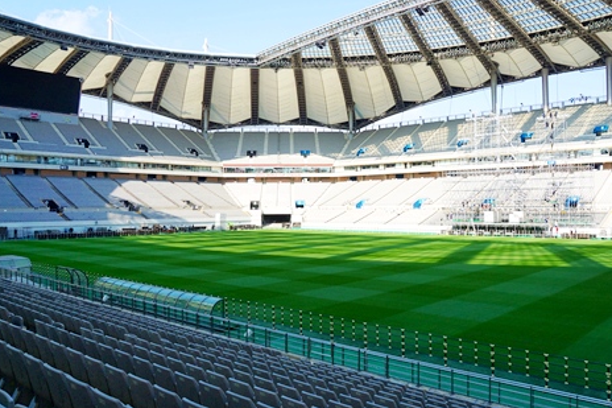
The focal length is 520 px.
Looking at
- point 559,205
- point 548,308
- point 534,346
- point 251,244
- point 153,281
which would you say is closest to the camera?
point 534,346

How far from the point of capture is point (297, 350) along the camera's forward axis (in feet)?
48.7

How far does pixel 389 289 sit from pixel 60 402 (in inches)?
764

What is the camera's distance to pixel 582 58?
2357 inches

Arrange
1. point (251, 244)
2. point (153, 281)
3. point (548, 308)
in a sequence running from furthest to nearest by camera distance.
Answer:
1. point (251, 244)
2. point (153, 281)
3. point (548, 308)

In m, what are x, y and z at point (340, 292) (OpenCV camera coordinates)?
(1.58, 3.98, 23.47)

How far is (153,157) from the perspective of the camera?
77281 millimetres

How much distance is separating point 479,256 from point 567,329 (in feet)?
66.7

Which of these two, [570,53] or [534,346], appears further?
[570,53]

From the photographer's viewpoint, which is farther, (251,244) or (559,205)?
(559,205)

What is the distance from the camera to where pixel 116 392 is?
6350 millimetres

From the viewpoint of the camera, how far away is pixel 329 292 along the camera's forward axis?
77.0 ft

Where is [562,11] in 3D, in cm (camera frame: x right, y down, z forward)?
(2400, -1800, 4788)

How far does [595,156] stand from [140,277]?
183ft

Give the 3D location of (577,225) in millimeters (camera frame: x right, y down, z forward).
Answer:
(29184, 2272, 55337)

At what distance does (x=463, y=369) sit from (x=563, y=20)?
47.5 m

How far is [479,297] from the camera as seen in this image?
21.8 meters

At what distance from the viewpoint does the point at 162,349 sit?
362 inches

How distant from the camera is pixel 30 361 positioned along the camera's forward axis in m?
6.15

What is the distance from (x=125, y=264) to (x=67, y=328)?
23.6 m

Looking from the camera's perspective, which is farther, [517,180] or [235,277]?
[517,180]

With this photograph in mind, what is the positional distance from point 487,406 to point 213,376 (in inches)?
222

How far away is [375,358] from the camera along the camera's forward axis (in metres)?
14.2
